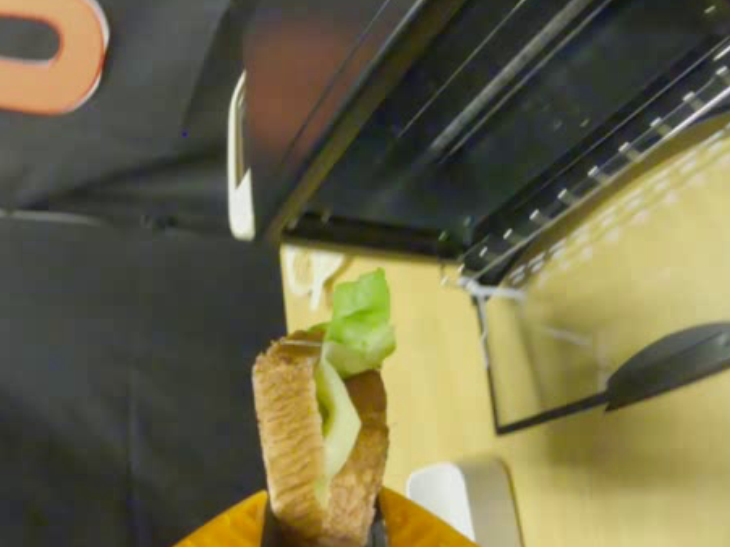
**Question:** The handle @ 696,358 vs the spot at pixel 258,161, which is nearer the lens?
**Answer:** the handle @ 696,358

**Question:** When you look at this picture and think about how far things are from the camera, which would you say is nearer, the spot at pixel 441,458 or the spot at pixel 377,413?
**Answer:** the spot at pixel 377,413

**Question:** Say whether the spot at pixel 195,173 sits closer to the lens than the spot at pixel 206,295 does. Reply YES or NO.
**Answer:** YES

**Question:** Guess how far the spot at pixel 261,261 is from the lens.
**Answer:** 104.2 centimetres

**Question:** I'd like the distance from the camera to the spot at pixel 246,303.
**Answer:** 103.0 centimetres

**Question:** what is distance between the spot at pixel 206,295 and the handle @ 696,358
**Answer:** 90.3 centimetres

